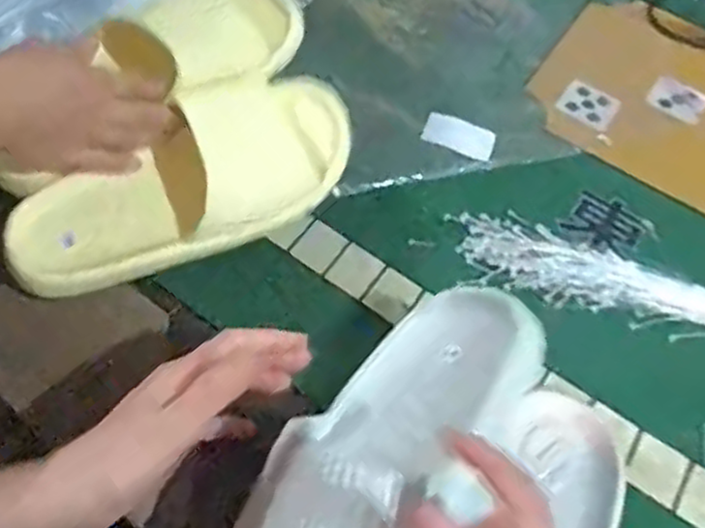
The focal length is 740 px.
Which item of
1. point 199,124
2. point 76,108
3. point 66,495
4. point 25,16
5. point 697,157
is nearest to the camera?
point 66,495

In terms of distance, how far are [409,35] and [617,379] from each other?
0.347 m

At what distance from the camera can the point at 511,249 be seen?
596mm

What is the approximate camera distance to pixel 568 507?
0.488m

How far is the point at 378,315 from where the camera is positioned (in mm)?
558

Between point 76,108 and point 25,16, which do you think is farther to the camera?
point 25,16

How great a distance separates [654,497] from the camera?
530mm

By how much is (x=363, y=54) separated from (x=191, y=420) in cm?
42.6

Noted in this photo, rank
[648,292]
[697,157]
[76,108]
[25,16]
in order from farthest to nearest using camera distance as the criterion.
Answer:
[697,157] > [648,292] > [25,16] > [76,108]

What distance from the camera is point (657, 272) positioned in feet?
2.018

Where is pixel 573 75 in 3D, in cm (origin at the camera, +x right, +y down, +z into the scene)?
(18.8, -17.4, 73.0)

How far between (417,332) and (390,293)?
3.39 inches

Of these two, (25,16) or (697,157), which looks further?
(697,157)

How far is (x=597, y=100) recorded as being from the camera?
0.719 meters

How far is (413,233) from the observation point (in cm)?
59.0

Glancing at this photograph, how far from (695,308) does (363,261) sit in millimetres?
229

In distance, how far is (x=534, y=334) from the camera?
0.457 metres

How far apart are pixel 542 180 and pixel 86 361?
38.5cm

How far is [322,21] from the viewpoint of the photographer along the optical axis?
701mm

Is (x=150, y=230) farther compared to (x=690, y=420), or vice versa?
(x=690, y=420)

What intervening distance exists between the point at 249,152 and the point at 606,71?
399 mm

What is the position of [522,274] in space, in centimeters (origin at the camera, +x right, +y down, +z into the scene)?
(11.4, 0.4, 59.1)

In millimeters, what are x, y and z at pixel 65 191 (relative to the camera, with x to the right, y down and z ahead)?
(-197, -49, 479)
